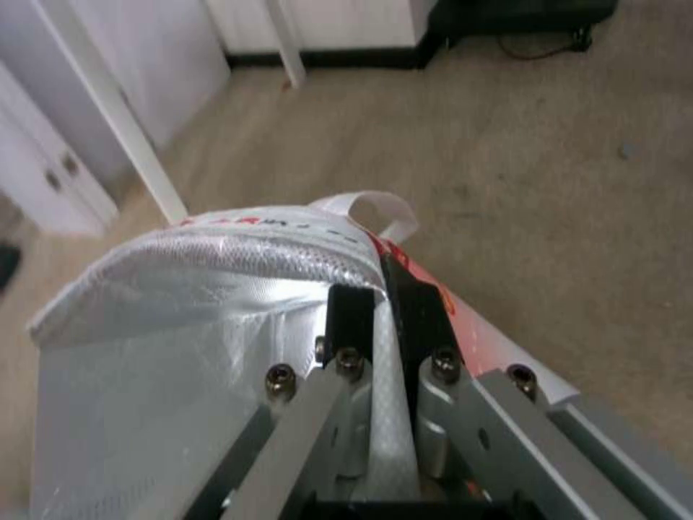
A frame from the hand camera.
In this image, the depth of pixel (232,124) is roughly 46.8 inches.
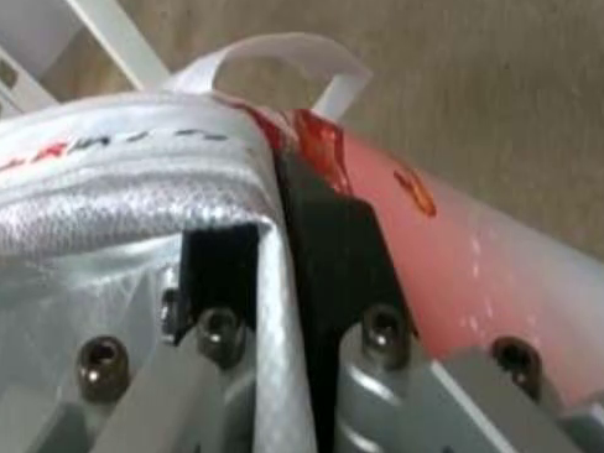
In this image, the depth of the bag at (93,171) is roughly 5.0 inches.
